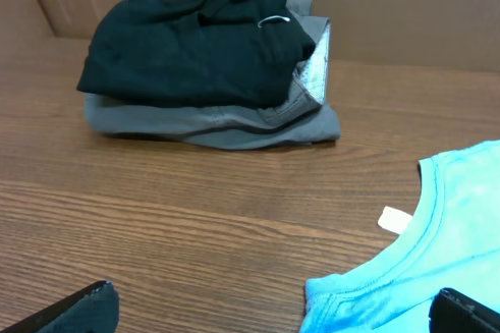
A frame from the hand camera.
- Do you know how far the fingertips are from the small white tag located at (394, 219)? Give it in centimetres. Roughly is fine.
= 21
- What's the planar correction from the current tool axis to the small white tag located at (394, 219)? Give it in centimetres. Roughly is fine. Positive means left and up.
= [-10, -8]
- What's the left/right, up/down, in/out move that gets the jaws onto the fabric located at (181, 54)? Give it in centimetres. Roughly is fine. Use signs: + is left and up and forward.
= [+9, +4, +28]
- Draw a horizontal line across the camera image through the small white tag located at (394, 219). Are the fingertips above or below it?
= below
